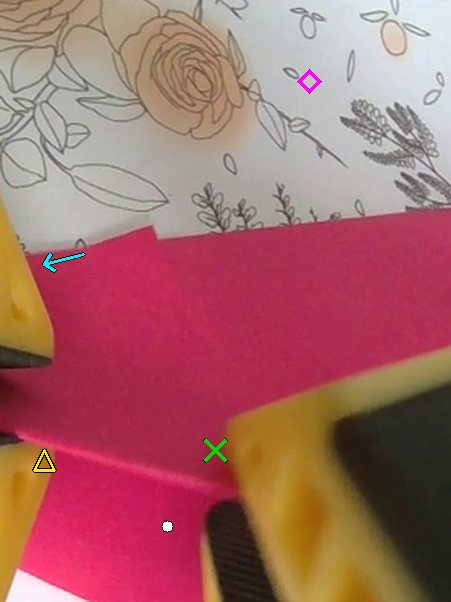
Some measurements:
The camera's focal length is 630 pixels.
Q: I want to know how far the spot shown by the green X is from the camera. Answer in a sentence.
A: The depth of the spot shown by the green X is 9.6 cm.
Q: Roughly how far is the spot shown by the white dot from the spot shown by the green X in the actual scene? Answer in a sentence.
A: From the spot shown by the white dot to the spot shown by the green X it is 3.8 cm.
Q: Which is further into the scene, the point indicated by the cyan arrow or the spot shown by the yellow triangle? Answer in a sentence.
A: Between the point indicated by the cyan arrow and the spot shown by the yellow triangle, the one lying at greater depth is the point indicated by the cyan arrow.
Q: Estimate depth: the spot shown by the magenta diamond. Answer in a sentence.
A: The depth of the spot shown by the magenta diamond is 16.0 cm.
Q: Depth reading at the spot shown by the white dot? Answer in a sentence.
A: From the viewpoint of this photo, the spot shown by the white dot is 12.5 cm away.
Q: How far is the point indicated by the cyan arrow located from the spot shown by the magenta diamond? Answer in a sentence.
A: The actual distance between the point indicated by the cyan arrow and the spot shown by the magenta diamond is close to 8.1 cm.
